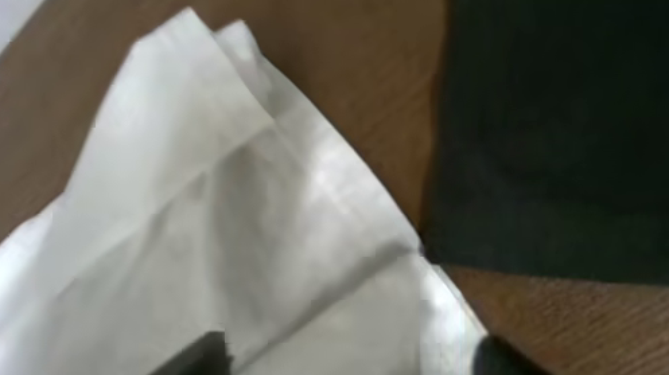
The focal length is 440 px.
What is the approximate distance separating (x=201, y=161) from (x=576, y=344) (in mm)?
170

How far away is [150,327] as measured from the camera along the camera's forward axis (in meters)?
0.206

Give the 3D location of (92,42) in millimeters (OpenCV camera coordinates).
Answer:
(-151, -91, 278)

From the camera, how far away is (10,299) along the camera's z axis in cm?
25.7

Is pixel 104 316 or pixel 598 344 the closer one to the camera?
pixel 598 344

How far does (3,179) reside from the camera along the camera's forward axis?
11.50 inches

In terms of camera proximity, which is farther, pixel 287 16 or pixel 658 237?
pixel 287 16

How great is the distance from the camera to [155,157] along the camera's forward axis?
0.726 feet

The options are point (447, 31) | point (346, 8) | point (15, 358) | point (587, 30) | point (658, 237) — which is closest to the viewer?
point (658, 237)

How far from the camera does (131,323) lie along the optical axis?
0.212 metres

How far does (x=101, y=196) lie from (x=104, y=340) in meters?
0.073

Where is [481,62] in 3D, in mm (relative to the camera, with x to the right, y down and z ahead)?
(54, -46, 159)

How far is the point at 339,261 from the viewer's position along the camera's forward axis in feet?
0.554

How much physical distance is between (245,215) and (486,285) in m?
0.105

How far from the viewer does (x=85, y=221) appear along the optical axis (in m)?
0.236

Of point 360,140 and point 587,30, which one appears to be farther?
point 360,140

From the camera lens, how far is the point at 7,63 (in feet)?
1.052

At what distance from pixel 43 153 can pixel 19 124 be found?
41mm

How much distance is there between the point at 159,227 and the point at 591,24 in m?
0.201

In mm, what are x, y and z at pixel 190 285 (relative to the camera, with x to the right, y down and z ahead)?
(-66, 45, 200)

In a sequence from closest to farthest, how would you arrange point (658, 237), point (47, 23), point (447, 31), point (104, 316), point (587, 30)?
point (658, 237) < point (587, 30) < point (447, 31) < point (104, 316) < point (47, 23)

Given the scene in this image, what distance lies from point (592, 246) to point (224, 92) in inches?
6.53

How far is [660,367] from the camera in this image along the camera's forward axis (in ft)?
0.383
